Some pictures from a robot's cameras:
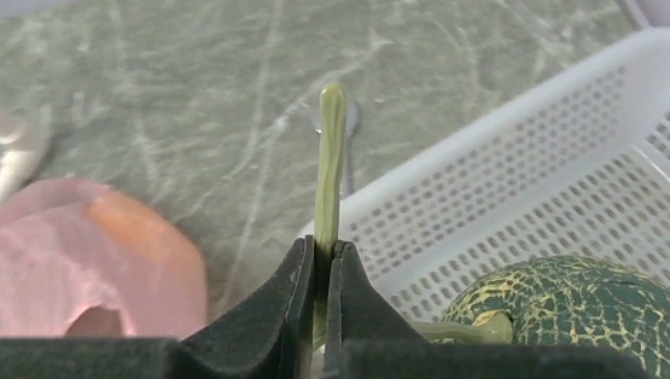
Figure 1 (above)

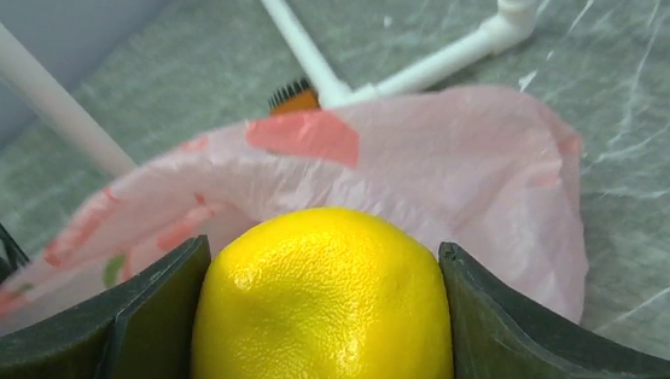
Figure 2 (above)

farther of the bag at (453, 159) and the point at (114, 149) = The point at (114, 149)
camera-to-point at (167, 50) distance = 67.2 centimetres
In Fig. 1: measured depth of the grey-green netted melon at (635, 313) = 17.5 centimetres
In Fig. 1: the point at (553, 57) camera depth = 51.7 centimetres
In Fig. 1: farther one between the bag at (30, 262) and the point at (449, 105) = The point at (449, 105)
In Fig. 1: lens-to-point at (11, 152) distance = 53.7 centimetres
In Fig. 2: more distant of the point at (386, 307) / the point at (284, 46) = The point at (284, 46)
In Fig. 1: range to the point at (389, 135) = 50.8 centimetres
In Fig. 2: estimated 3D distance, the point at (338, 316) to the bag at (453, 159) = 18.7 centimetres
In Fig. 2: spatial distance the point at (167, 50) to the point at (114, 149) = 31.5 centimetres
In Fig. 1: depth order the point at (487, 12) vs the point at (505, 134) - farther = The point at (487, 12)
